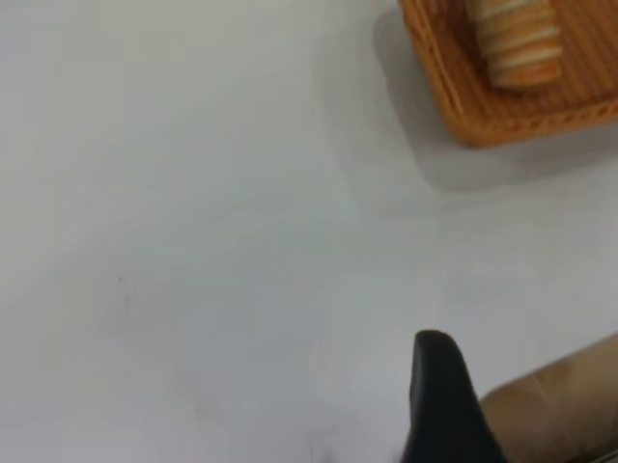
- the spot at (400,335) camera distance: 0.468 meters
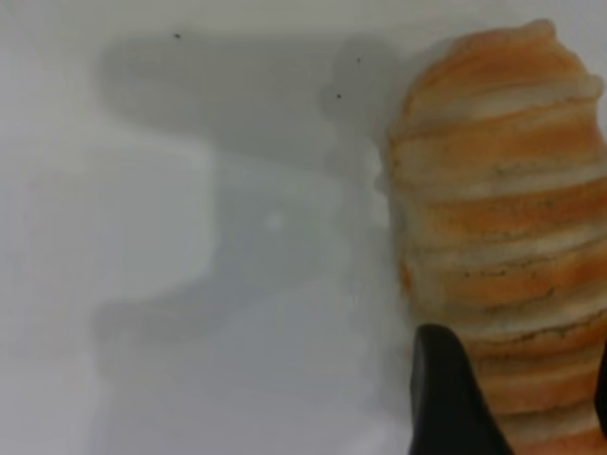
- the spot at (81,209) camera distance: 0.179 meters
